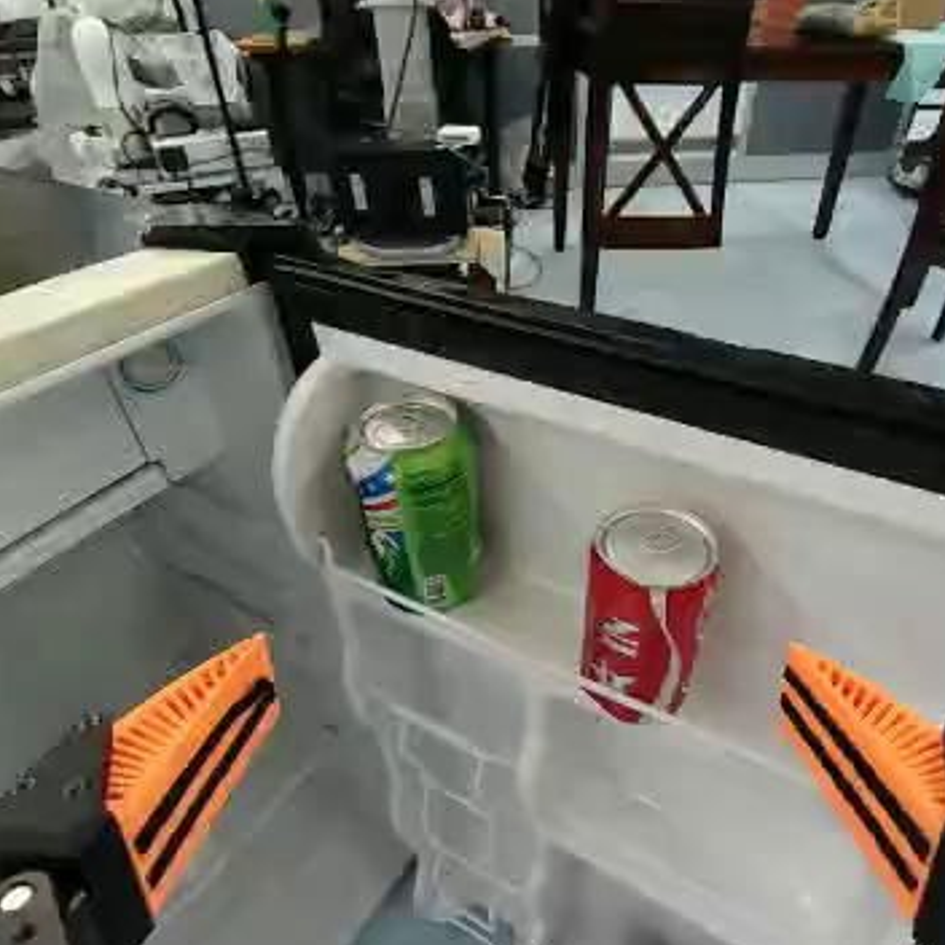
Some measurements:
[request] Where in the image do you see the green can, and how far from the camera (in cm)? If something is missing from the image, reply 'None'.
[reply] (x=422, y=514), 32.3 centimetres
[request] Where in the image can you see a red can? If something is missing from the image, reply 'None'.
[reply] (x=645, y=618)
